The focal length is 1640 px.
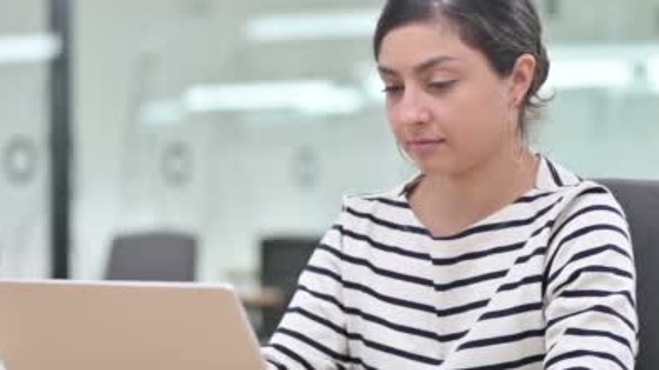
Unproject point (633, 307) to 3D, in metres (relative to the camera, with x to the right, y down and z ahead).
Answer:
(0.35, 0.14, 1.88)

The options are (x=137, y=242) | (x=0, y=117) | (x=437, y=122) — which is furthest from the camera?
(x=0, y=117)

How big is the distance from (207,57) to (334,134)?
0.82 meters

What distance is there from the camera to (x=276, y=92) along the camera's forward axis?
7.38 metres

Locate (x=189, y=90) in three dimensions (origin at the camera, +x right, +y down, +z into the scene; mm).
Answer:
(-654, -440, 7629)

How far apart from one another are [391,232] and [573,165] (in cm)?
415

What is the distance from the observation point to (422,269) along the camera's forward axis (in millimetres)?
2098

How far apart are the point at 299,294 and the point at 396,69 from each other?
379 millimetres

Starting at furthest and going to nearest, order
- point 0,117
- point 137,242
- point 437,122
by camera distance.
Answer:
point 0,117 > point 137,242 > point 437,122

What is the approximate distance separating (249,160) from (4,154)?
3.67ft

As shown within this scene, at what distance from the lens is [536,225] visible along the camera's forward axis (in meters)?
2.03

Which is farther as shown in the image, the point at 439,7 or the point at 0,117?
the point at 0,117

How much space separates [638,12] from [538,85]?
4014mm

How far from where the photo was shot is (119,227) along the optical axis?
305 inches

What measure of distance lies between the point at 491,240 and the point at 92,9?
5807 mm

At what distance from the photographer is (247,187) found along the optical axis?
752 centimetres

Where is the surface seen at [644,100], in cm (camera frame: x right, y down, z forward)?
(116, -31, 603)

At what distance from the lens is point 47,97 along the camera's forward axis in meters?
7.60

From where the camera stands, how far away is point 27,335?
1.67 m

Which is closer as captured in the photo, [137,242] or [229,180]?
[137,242]

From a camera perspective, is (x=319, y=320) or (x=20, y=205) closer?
(x=319, y=320)

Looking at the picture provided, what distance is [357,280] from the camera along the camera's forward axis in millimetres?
2177

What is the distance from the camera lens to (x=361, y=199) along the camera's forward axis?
225 cm
